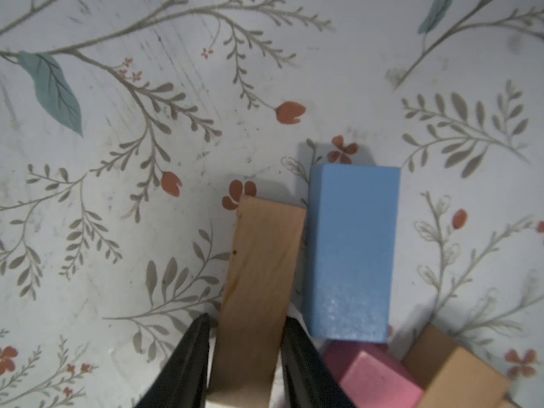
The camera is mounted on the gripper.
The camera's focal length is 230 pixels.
Q1. Determine the distance from the tan block at (259, 282) to the blue block at (351, 247). Measure in centimeters.
A1. 3.6

Q2. Estimate the distance from the camera to the blue block at (351, 247). Measure in centimeters.
A2. 8.8

Q3. distance camera the tan block at (259, 282)
Measure in centimeters.
A3. 8.7

Q4. Between pixel (371, 275) and the pink block at (376, 381), what's the distance? Measure in centimeters.
A4. 3.9

Q5. The pink block at (376, 381) is how far from the camera? Measure in centimeters.
A5. 9.3

Q6. From this vantage point, how far off is pixel (45, 130)? Measure in centimeters.
A6. 8.7

Q7. Pixel (117, 160) closer than 3.9 centimeters to the lens?
A7. nope

Q8. How far does pixel (108, 40) sit from pixel (346, 203)? Measure in centimeters.
A8. 11.4

